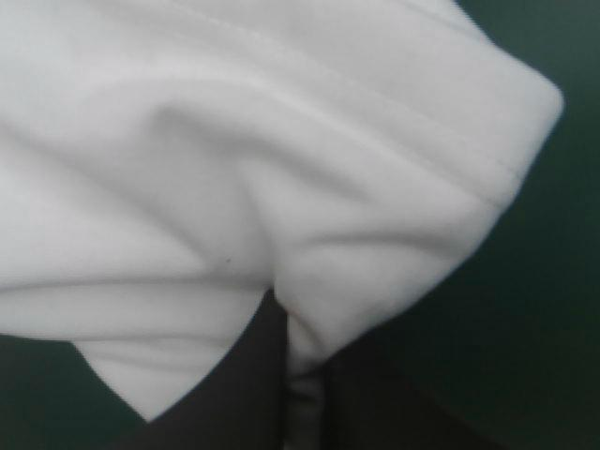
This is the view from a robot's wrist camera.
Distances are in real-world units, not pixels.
If I drew a straight line from the spot at <117, 148> to the spot at <543, 27>, how long would it be? -> 9.4 cm
What is the depth value of the spot at <543, 27>? -> 9.2 cm
Report the depth value at the spot at <117, 148>. -> 10.8 cm
